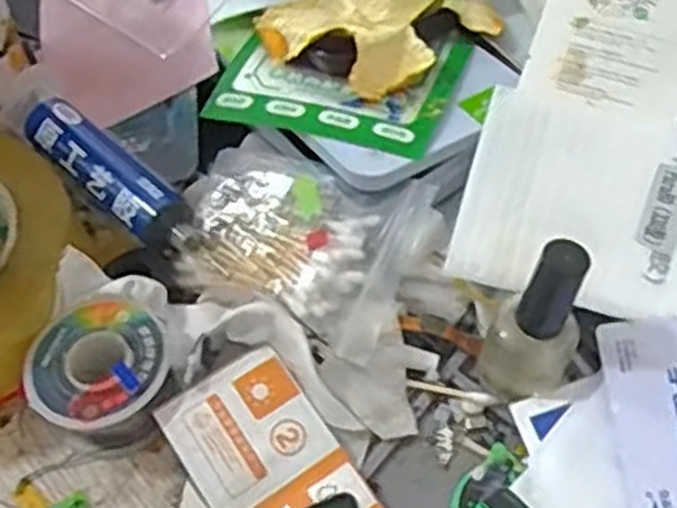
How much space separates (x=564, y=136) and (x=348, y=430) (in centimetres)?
14.7

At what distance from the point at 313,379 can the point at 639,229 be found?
14.0 cm

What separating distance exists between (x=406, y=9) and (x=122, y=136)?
146 millimetres

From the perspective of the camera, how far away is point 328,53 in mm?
379

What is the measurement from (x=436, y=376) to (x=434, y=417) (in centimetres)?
1.6

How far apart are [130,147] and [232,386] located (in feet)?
0.44

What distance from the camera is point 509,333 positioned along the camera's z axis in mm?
321

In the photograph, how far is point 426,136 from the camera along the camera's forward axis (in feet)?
1.16

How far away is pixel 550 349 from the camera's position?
31.9 centimetres

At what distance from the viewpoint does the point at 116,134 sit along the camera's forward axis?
410 mm

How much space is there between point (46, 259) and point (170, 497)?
0.340ft

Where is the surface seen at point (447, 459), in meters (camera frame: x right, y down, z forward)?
(0.041, 0.077, 0.328)

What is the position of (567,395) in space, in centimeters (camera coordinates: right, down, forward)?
(8.6, 5.3, 32.3)

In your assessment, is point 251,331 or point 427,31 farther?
point 427,31

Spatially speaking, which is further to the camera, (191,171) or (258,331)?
(191,171)

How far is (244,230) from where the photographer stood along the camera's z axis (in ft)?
1.17

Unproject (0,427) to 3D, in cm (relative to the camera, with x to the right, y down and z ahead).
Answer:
(-13.3, 6.8, 35.2)

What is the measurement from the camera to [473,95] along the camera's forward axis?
37.5cm

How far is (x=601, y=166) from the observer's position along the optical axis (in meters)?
0.34

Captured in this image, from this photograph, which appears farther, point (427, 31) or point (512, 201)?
point (427, 31)

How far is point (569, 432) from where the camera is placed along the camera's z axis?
312 millimetres
